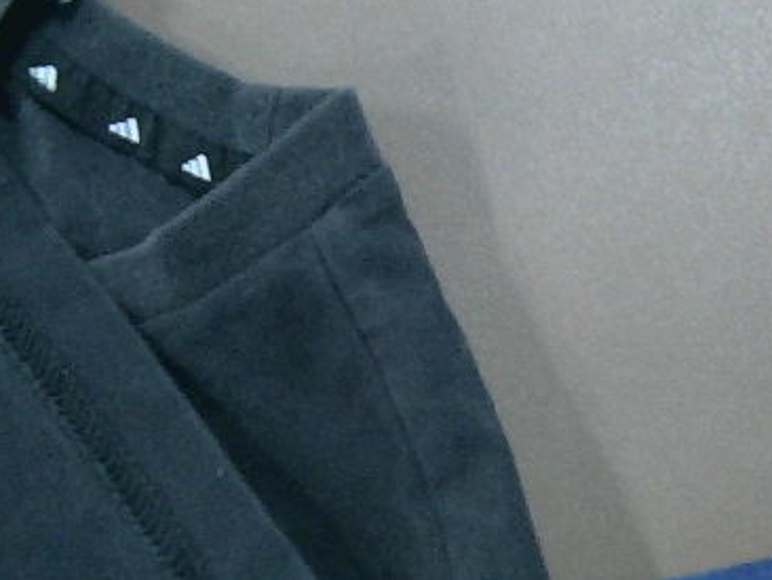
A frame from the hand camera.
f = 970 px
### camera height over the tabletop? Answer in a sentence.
The lens's height over the tabletop is 175 millimeters.

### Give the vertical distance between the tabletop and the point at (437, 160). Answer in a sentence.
The point at (437, 160) is 0 millimeters above the tabletop.

